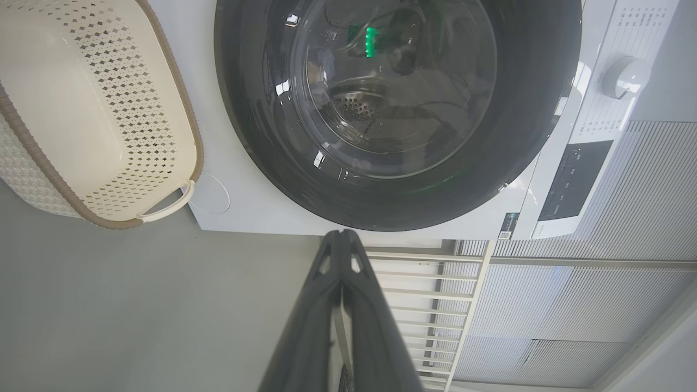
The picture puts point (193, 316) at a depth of 60 cm.
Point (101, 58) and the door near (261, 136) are 27 cm apart.
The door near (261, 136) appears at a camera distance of 41 cm.
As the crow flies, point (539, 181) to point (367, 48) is 35 cm.
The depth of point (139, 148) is 44 cm.
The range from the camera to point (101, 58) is 38 cm.
